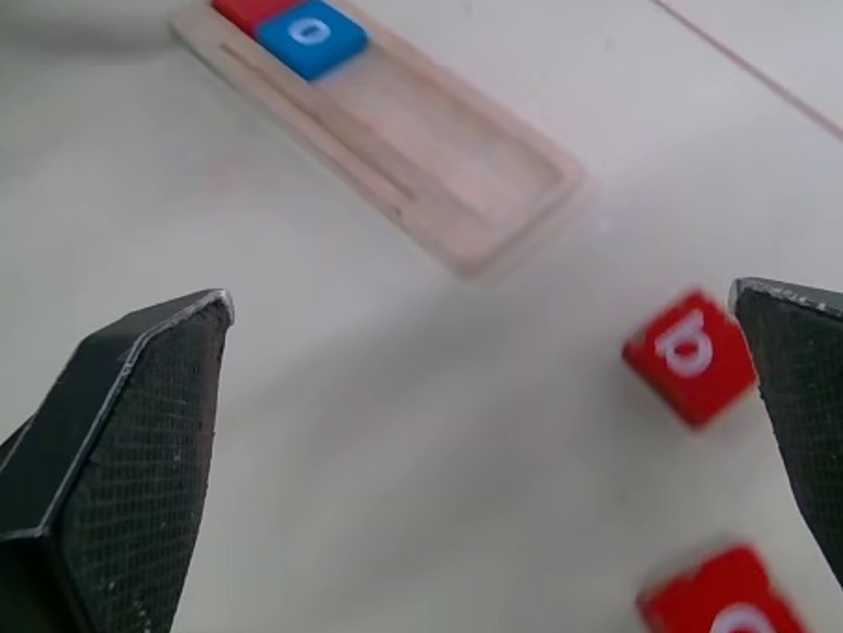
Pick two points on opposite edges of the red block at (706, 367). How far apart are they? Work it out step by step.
Real size ≈ 2.9 cm
Endpoints: (657, 317), (735, 397)
Size in the image = sqrt((735 - 657)^2 + (397 - 317)^2) = 112 px
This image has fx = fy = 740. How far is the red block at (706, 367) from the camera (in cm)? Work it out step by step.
Distance from the camera = focal length * real size / size in the image = 740 * 2.9 / 112 = 19.2 cm
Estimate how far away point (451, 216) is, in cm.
24.0
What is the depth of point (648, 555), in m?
0.176
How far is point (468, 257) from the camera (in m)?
0.230
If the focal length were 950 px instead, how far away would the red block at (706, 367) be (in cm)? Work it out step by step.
Distance from the camera = focal length * real size / size in the image = 950 * 2.9 / 112 = 24.6 cm
